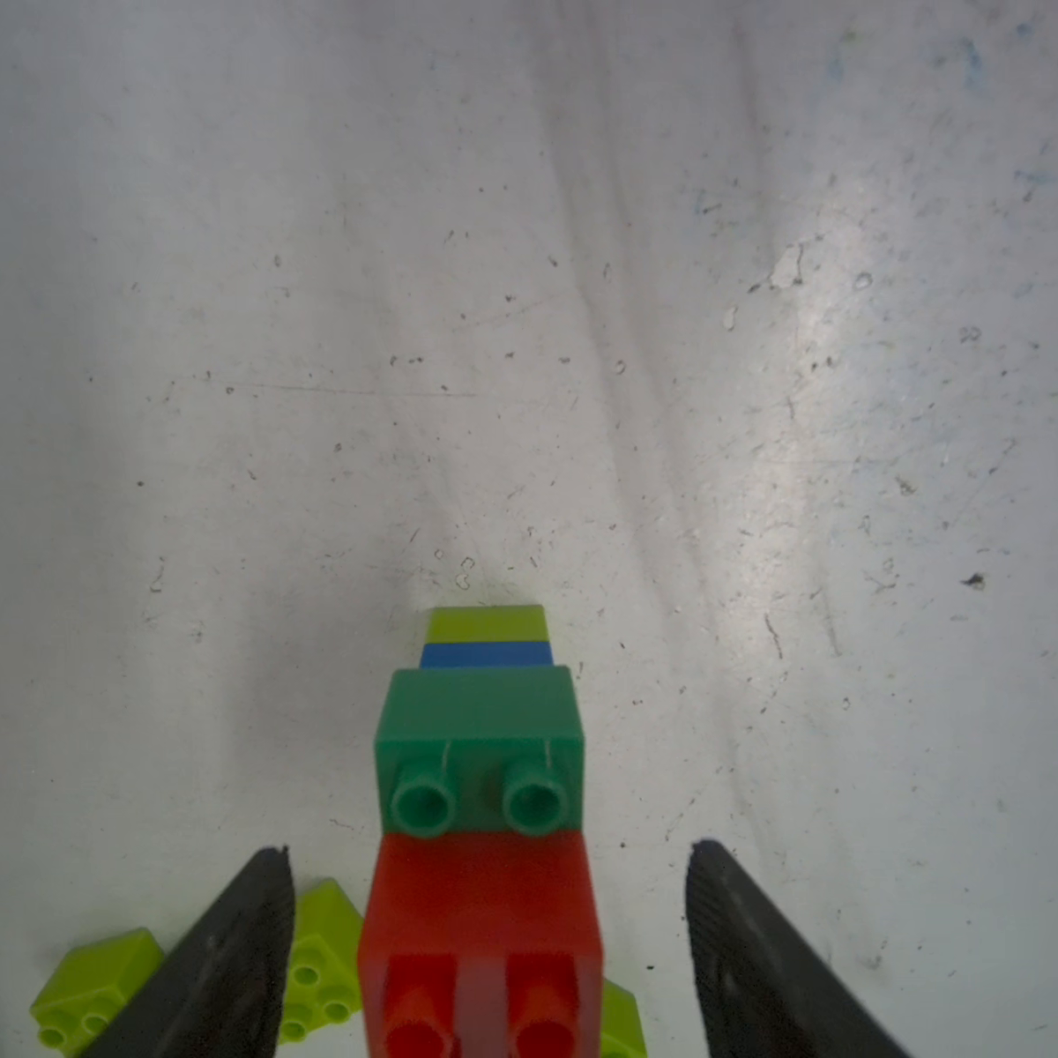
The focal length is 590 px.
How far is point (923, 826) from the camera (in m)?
0.183
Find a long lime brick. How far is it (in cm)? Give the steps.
Pixel: (455, 622)
Endpoints: (429, 625), (545, 623)
Apparent size = √((545 - 429)² + (625 - 623)²) = 116 px
Real size ≈ 3.0 cm
Distance = focal length × real size / apparent size = 590 × 3.0 / 116 = 15.3 cm
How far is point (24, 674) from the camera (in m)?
0.166
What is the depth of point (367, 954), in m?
0.072
